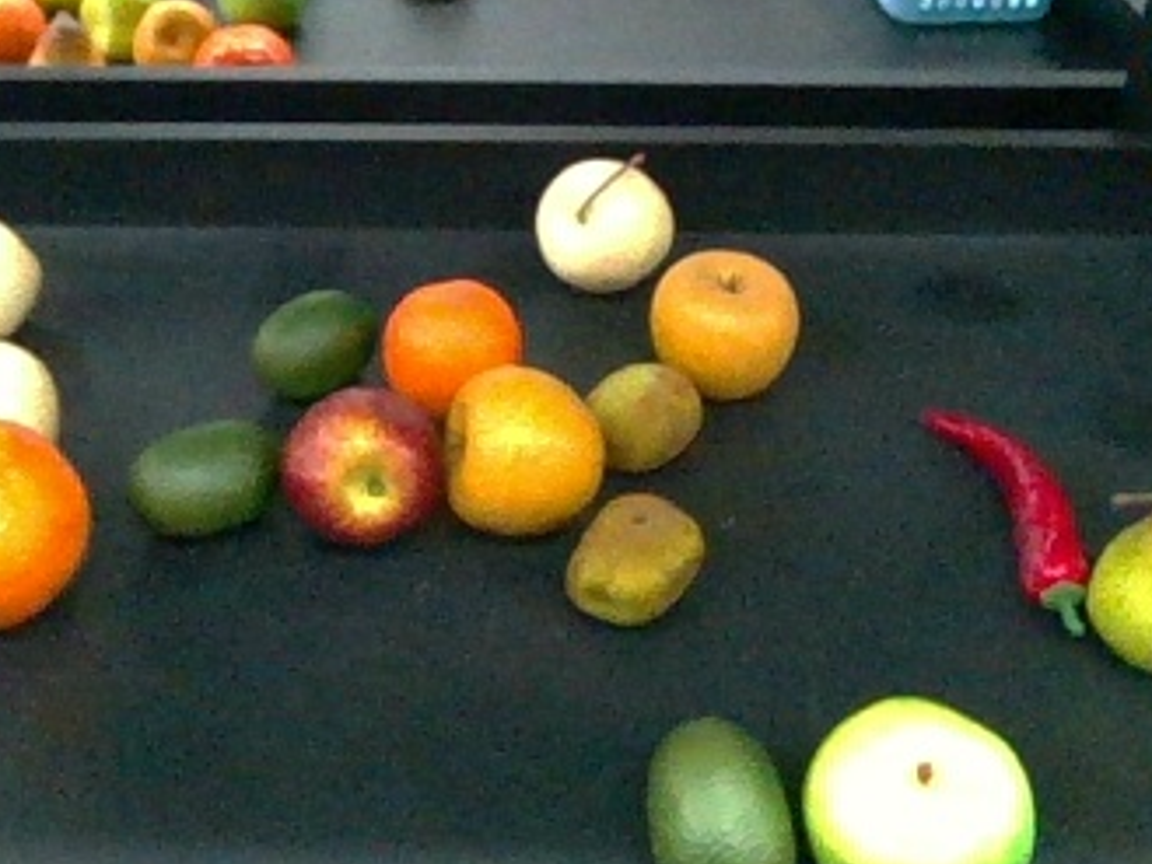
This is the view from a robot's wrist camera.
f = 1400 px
- How wide is the small dull-yellow lumpy fruit seen at (x=632, y=557) from the gripper's point of view (cm)?
- about 5.6 cm
- For my lab report, what is the width of the red apple seen at (x=358, y=459) (cm)?
- about 8.0 cm
- How far is the black metal shelf seen at (x=390, y=827) away from the round orange seen at (x=449, y=341) (cm)?
- about 28.3 cm
- Distance from camera: which is greater, the red apple seen at (x=358, y=459) or the black metal shelf seen at (x=390, y=827)?
- the red apple
